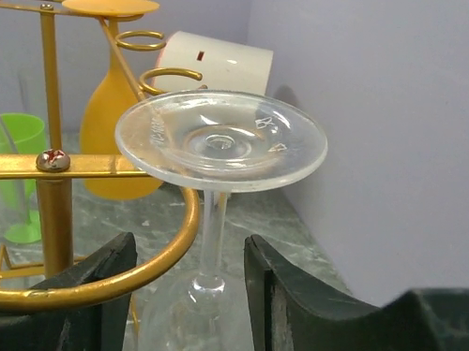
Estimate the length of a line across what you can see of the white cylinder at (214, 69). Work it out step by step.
Physical size ≈ 16.6 cm
Endpoints: (159, 58), (267, 80)
Apparent size = √((267 - 159)² + (80 - 58)²) = 110 px
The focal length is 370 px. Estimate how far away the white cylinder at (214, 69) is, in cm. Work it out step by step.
Depth = focal length · physical size / apparent size = 370 · 16.6 / 110 = 55.8 cm
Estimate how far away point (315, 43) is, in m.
0.584
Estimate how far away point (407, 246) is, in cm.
43.5
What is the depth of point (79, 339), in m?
0.081
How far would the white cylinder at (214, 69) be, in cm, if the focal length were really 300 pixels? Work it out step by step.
Depth = focal length · physical size / apparent size = 300 · 16.6 / 110 = 45.3 cm
